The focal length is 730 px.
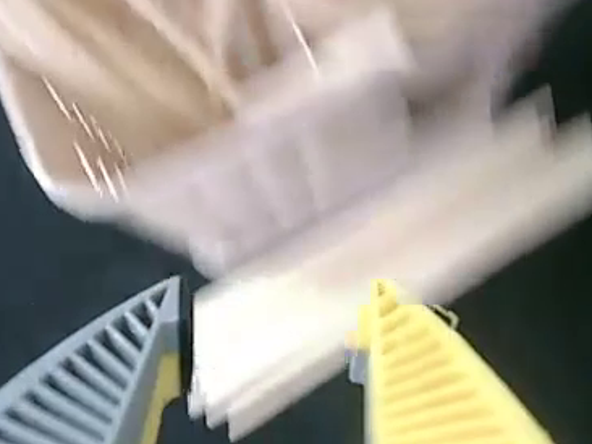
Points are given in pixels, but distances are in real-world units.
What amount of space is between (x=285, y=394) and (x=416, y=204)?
0.097m

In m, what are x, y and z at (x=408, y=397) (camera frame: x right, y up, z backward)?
(0.015, -0.023, -0.101)

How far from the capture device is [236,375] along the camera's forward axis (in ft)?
1.042

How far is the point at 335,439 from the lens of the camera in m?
0.311

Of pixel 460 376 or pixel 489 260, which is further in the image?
pixel 489 260

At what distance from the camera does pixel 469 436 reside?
0.093 m

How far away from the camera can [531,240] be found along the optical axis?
31.5 cm

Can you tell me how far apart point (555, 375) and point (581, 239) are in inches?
2.17

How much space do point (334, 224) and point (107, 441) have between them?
238mm

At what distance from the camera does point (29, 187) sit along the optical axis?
0.340 m

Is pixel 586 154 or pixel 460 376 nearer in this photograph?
pixel 460 376

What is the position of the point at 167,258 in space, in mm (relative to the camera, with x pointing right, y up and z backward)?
(-58, -17, -328)

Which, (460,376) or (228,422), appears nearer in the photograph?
(460,376)

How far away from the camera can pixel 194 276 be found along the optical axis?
0.326 meters

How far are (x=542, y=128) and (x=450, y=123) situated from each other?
37 millimetres

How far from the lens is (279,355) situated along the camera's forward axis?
31.7 cm

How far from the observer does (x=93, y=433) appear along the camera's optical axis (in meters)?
0.090

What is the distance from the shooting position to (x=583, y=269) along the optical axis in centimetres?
31.1

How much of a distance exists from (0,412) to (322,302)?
23.3 cm

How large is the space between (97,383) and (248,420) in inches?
8.86

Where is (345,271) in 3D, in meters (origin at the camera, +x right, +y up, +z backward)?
(0.021, -0.021, -0.319)
